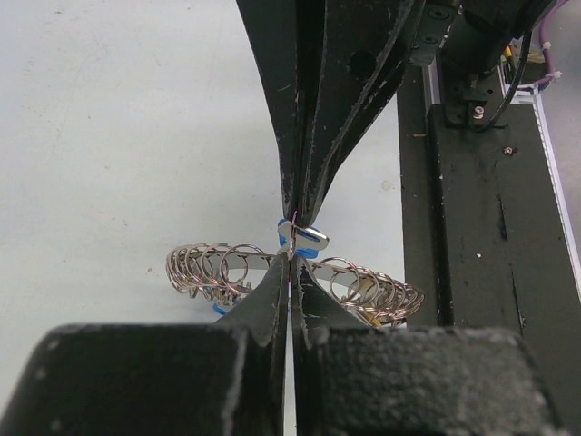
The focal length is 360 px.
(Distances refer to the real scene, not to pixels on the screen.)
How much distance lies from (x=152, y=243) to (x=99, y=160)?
12.4 cm

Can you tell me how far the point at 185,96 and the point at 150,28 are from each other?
13.3 cm

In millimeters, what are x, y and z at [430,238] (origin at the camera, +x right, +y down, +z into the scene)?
(142, 18, 367)

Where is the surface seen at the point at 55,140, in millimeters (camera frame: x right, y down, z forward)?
(-274, -93, 404)

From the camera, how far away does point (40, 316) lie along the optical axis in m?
0.33

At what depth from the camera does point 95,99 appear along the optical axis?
0.43 metres

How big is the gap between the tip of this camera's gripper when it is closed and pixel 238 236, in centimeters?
21.7

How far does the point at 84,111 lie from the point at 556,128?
554 millimetres

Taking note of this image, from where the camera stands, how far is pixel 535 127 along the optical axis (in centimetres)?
40.4

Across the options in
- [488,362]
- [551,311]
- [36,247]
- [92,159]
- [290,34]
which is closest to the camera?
[488,362]

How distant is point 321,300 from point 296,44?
0.245 feet

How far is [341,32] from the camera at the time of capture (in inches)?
3.80

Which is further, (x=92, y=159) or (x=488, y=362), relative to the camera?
(x=92, y=159)

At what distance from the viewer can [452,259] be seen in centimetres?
34.9

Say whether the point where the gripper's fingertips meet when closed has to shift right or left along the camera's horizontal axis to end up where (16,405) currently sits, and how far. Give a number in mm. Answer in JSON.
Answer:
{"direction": "left", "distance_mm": 22}

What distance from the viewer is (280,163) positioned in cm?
13.9

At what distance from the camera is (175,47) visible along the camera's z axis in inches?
18.12

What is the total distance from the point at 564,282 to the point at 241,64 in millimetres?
430

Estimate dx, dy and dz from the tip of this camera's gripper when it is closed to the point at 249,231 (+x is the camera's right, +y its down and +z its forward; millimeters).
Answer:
(-43, -7, 212)

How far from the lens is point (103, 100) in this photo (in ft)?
1.40

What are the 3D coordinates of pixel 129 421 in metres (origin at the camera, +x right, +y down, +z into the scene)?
(-0.014, 0.017, 0.030)

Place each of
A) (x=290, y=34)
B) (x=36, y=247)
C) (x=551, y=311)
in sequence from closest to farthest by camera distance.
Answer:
1. (x=290, y=34)
2. (x=551, y=311)
3. (x=36, y=247)

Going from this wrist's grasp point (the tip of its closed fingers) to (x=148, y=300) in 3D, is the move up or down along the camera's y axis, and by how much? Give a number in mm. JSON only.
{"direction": "down", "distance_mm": 57}

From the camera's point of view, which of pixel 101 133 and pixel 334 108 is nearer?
pixel 334 108

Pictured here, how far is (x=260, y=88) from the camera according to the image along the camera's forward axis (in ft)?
1.42

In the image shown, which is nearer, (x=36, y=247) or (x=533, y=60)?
(x=36, y=247)

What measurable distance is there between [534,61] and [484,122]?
0.13 m
